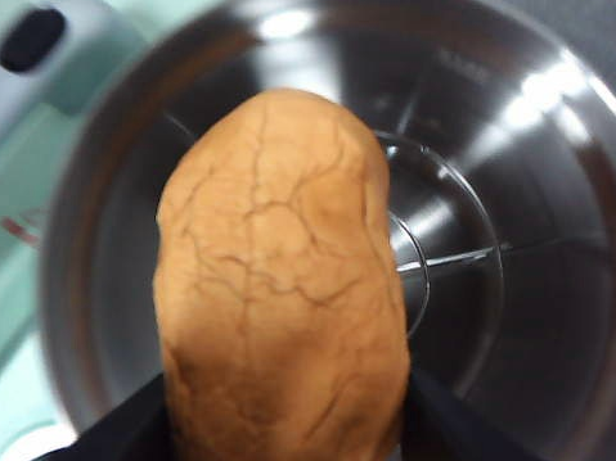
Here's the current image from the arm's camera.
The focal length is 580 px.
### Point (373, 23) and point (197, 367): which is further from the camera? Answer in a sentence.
That would be point (373, 23).

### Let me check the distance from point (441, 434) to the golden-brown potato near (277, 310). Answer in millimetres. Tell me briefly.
Best guess: 33 millimetres.

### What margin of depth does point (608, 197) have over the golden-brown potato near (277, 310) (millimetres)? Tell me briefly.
51 millimetres.

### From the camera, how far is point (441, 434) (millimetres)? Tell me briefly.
About 90 millimetres from the camera.

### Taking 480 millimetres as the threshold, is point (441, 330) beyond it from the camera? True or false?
false

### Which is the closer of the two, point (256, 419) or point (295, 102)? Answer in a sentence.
The closer one is point (256, 419).

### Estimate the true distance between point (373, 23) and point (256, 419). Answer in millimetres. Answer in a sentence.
I get 112 millimetres.

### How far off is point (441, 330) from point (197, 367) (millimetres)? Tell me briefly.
Looks like 116 millimetres.

